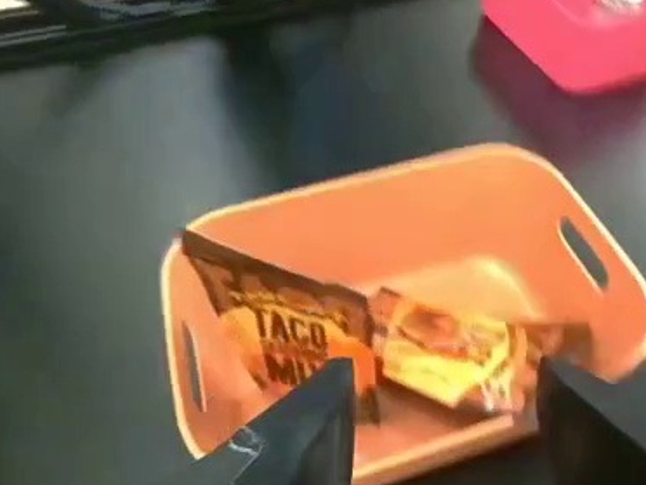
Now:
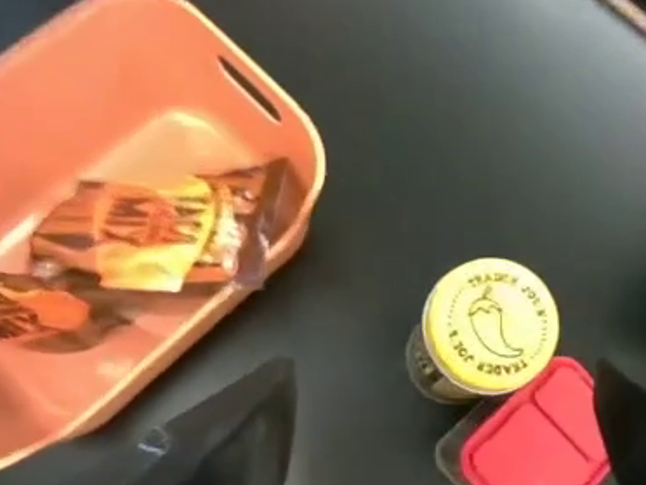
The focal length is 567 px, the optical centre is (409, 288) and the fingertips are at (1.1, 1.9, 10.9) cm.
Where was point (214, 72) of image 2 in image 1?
[550, 230]
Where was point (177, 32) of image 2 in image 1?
[532, 191]
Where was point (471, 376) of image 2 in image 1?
out of view
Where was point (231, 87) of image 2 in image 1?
[562, 248]
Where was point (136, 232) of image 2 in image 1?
[427, 339]
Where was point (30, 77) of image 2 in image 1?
[389, 191]
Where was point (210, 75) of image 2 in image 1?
[542, 234]
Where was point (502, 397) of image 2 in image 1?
out of view
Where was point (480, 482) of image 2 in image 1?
out of view
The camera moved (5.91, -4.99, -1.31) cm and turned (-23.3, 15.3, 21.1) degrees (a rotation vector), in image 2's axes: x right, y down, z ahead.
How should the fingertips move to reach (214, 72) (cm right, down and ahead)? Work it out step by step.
In image 1: (550, 230)
Lens distortion: small
With the camera's turn undone = (550, 230) rotated by (23.3, -15.3, -21.1) degrees = (326, -45)
Parallax in y = -45 − 72 = -117 px
Pixels from centre = -45 − 288 = -333 px
Depth = (focal length × move down − pixels from centre × move ahead) / parallax = (567 × (-4.99) − (-333) × (-1.31)) / (-117) = (-2829.33 − 436.23) / (-117) = -3265.56 / (-117) = 27.9 cm
Right of the camera = (x − centre x) × depth / focal length = (214 − 409) × 27.9 / 567 = -9.6 cm
Down from the camera = (y − centre y) × depth / focal length = (72 − 288) × 27.9 / 567 = -10.6 cm
Offset = (right, down, depth) − fingertips = (-9.6, -10.6, 27.9) − (1.1, 1.9, 10.9) = (-10.7, -12.5, 17.0) cm
Would closing now pinch that exact spot? no
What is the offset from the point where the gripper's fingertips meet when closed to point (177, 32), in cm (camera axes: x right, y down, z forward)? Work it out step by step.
In image 1: (532, 191)
Lens distortion: small
With the camera's turn undone = (532, 191) rotated by (23.3, -15.3, -21.1) degrees = (290, -90)
Parallax in y = -90 − 32 = -122 px
Pixels from centre = -90 − 288 = -378 px
Depth = (focal length × move down − pixels from centre × move ahead) / parallax = (567 × (-4.99) − (-378) × (-1.31)) / (-122) = (-2829.33 − 495.18) / (-122) = -3324.51 / (-122) = 27.3 cm
Right of the camera = (x − centre x) × depth / focal length = (177 − 409) × 27.3 / 567 = -11.2 cm
Down from the camera = (y − centre y) × depth / focal length = (32 − 288) × 27.3 / 567 = -12.3 cm
Offset = (right, down, depth) − fingertips = (-11.2, -12.3, 27.3) − (1.1, 1.9, 10.9) = (-12.3, -14.2, 16.4) cm
Would closing now pinch that exact spot? no
